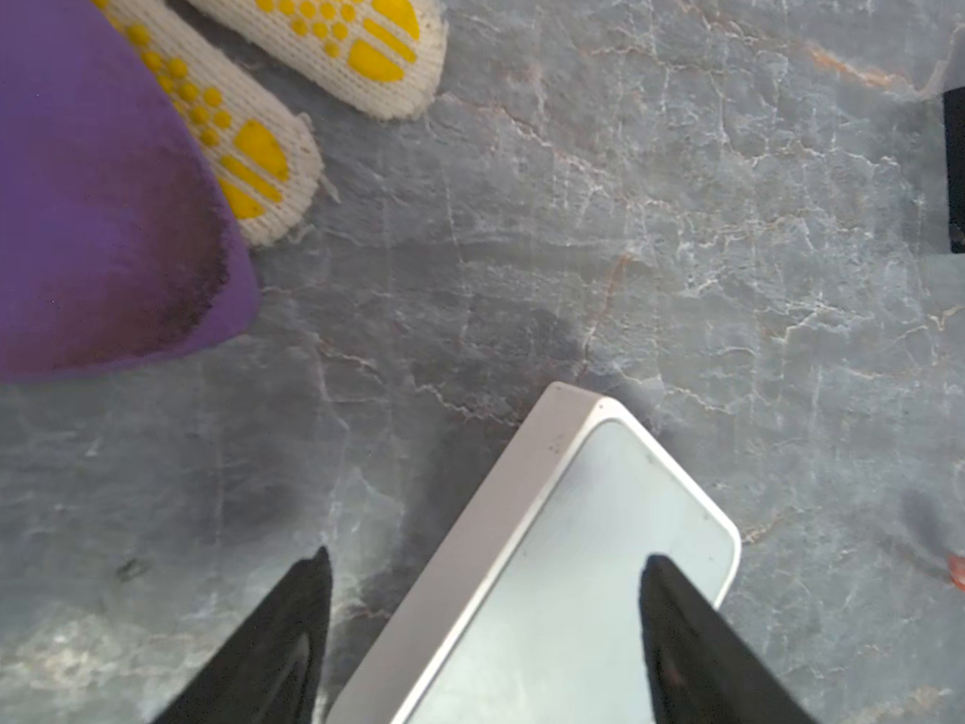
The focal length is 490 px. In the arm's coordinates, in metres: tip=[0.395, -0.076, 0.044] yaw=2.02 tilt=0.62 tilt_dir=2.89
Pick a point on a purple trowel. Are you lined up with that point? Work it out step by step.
Purple trowel: at (8, 232)
Going straight down, the gripper lands at: (419, 527)
Gap right in the image ≈ -0.072 m
Gap up in the image ≈ 0.062 m
Image right, in the arm's axes = (cos(yaw), sin(yaw)) = (cos(2.02), sin(2.02)) = (-0.434, 0.901)
Image up, in the arm's axes = (-sin(yaw), cos(yaw)) = (-0.901, -0.434)
Move = gap right × image right + gap up × image up = -0.072 × (-0.434, 0.901) + 0.062 × (-0.901, -0.434) = (-0.025, -0.092) m
Target = tip + move = (0.395, -0.076) + (-0.025, -0.092) = (0.370, -0.168) m
Distance to move = √((-0.025)² + (-0.092)²) = 0.095 m
Lined up (within 0.02 m)? 0.095 ≥ 0.02, so no
